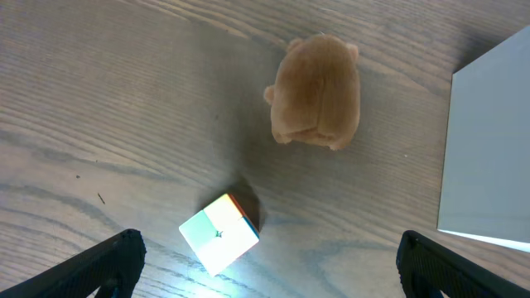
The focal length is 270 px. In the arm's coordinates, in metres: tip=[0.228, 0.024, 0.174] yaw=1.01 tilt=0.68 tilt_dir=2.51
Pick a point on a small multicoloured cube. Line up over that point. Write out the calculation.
Small multicoloured cube: at (219, 233)
Spot straight below the gripper: (255, 221)
Gap right in the picture ≈ -0.031 m
Gap up in the picture ≈ -0.007 m
Picture right, in the arm's axes = (cos(yaw), sin(yaw)) = (cos(1.01), sin(1.01)) = (0.532, 0.847)
Picture up, in the arm's axes = (-sin(yaw), cos(yaw)) = (-0.847, 0.532)
Move = gap right * picture right + gap up * picture up = -0.031 * (0.532, 0.847) + (-0.007) * (-0.847, 0.532) = (-0.011, -0.030) m
Goal = tip + move = (0.228, 0.024) + (-0.011, -0.030) = (0.217, -0.006) m
Length of the move = sqrt((-0.011)^2 + (-0.030)^2) = 0.032 m
Already lined up (within 0.02 m)? 0.032 >= 0.02, so no
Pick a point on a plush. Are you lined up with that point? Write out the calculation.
Plush: at (311, 96)
Spot straight below the gripper: (255, 221)
Gap right in the picture ≈ 0.044 m
Gap up in the picture ≈ 0.106 m
Picture right, in the arm's axes = (cos(yaw), sin(yaw)) = (cos(1.01), sin(1.01)) = (0.532, 0.847)
Picture up, in the arm's axes = (-sin(yaw), cos(yaw)) = (-0.847, 0.532)
Move = gap right * picture right + gap up * picture up = 0.044 * (0.532, 0.847) + 0.106 * (-0.847, 0.532) = (-0.066, 0.094) m
Goal = tip + move = (0.228, 0.024) + (-0.066, 0.094) = (0.162, 0.118) m
Length of the move = sqrt((-0.066)^2 + 0.094^2) = 0.115 m
Lined up (within 0.02 m)? 0.115 >= 0.02, so no
